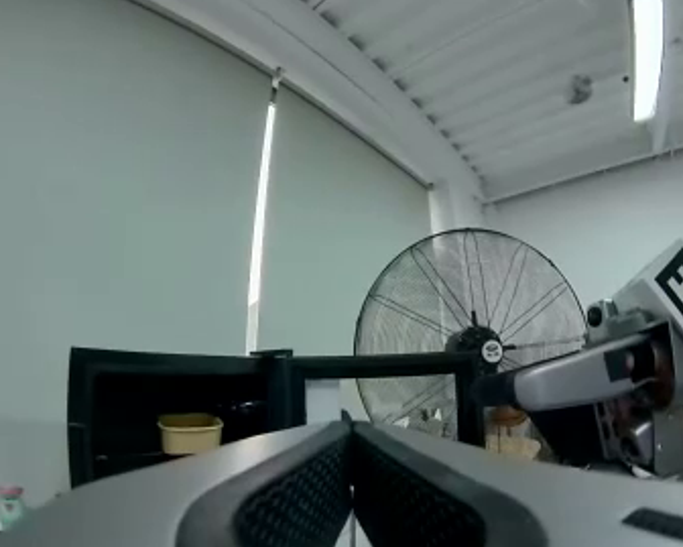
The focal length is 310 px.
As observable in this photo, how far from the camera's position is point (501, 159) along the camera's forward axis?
2977 mm

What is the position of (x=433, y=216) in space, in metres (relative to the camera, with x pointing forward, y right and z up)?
(2.810, 0.875, 0.540)

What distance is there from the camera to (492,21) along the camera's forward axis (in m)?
1.535

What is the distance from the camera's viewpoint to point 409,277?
1.033 meters

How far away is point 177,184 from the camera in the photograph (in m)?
1.129

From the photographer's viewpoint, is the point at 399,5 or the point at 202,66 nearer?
the point at 202,66

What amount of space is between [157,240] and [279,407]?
835mm

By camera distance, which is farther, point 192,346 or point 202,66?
point 202,66

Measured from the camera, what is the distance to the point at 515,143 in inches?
106.40

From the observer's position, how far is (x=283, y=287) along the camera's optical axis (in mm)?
1418

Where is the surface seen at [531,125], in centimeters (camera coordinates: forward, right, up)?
(242.8, 176.5, 138.3)

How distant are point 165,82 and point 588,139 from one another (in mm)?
3616

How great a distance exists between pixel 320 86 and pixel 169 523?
211.4cm

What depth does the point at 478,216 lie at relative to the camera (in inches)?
132.64

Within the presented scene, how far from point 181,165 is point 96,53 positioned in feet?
2.054

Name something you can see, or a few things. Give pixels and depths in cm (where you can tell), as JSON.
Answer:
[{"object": "fridge", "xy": [125, 411], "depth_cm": 48.2}, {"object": "yellow container", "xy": [188, 430]}]

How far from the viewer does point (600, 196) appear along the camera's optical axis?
2692mm

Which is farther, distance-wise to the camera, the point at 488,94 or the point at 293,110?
the point at 488,94
